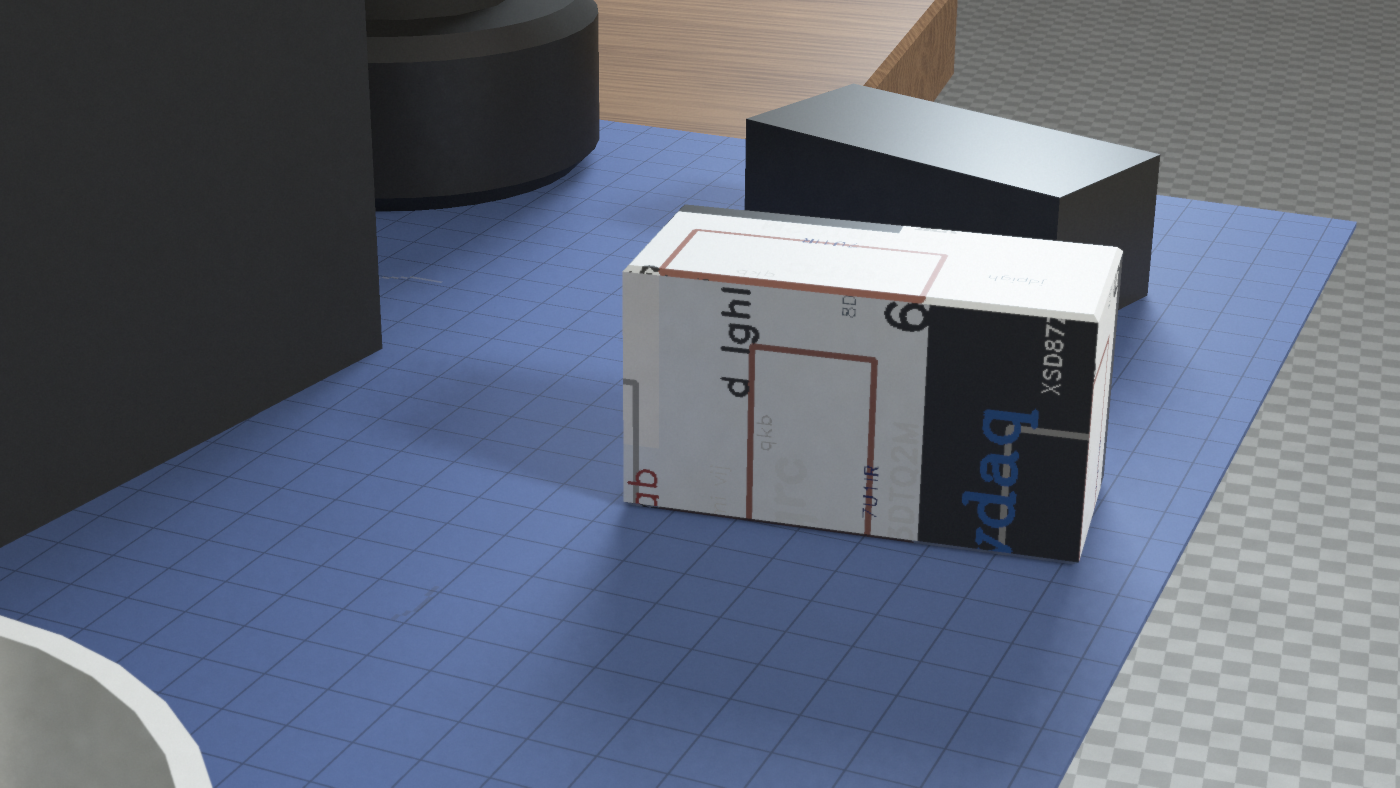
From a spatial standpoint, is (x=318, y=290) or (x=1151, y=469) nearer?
(x=1151, y=469)

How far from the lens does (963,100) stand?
127.11 inches

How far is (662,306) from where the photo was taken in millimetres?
315

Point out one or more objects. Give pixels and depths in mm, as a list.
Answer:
- box (870, 379): 310 mm

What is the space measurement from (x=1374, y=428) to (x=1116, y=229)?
1.891m

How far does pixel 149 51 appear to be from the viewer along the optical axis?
32.0 cm

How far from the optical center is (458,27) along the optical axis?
17.41 inches

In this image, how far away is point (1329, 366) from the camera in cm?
233.6

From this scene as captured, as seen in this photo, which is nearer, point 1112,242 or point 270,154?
point 270,154

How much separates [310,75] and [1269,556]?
66.73 inches

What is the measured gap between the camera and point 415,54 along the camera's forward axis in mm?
434

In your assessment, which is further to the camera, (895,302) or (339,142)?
(339,142)

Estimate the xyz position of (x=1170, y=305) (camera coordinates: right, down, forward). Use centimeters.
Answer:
(8.3, -1.6, 40.5)

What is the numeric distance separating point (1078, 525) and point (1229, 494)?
70.84 inches

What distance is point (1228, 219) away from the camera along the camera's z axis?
44.8 cm

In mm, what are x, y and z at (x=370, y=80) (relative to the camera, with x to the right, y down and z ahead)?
(-63, -60, 434)

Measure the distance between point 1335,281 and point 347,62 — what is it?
2.338 m

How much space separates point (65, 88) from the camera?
0.308m
